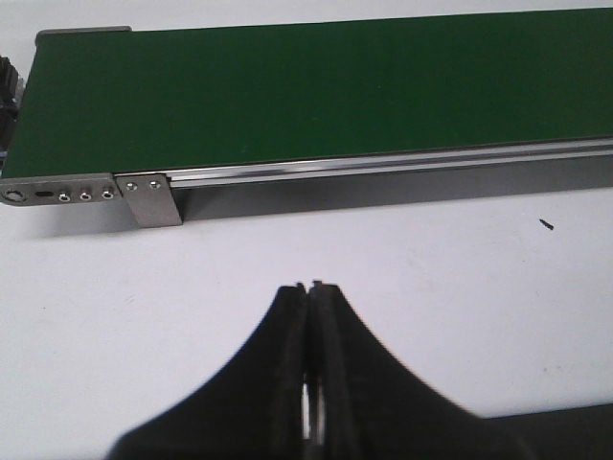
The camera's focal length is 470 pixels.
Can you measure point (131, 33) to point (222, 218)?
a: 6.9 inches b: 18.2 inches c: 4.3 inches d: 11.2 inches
a
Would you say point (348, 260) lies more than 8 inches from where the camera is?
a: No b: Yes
b
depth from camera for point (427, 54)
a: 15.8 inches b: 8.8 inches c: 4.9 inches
a
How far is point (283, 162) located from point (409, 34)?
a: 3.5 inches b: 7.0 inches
b
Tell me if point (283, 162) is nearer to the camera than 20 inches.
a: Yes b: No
a
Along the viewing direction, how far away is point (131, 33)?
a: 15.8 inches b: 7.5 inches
a
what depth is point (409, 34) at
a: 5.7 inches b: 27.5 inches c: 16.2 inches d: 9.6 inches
c
